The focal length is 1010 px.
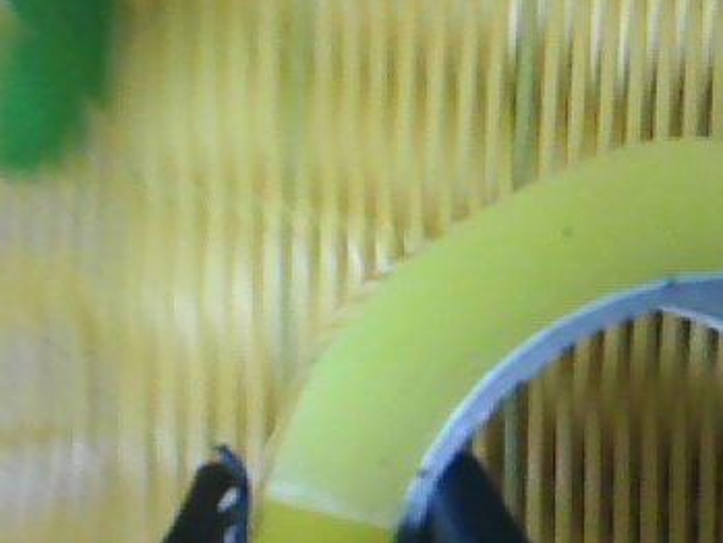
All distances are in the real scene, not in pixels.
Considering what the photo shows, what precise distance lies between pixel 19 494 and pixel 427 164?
0.100m

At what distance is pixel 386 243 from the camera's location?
0.666ft

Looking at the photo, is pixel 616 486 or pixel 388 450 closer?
pixel 388 450

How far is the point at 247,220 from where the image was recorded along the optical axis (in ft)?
0.664

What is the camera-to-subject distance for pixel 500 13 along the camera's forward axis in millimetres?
207

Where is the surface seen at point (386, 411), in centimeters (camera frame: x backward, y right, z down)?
(-9.5, 0.2, 1.3)

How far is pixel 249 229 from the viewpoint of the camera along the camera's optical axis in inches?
7.96

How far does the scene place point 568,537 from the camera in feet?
0.651

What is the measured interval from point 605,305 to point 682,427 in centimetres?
11.3

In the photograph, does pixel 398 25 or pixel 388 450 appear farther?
pixel 398 25

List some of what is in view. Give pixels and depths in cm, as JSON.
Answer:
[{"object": "tape", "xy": [610, 270], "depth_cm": 9.7}]

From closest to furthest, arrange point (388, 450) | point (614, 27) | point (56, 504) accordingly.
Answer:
point (388, 450), point (56, 504), point (614, 27)

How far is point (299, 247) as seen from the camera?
0.663 feet

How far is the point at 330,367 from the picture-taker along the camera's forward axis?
0.095 meters

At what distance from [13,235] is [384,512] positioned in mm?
110

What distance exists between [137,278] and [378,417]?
0.378ft

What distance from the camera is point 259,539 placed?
9.4 cm

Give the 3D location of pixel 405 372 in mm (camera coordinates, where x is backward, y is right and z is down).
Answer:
(-95, 4, 9)
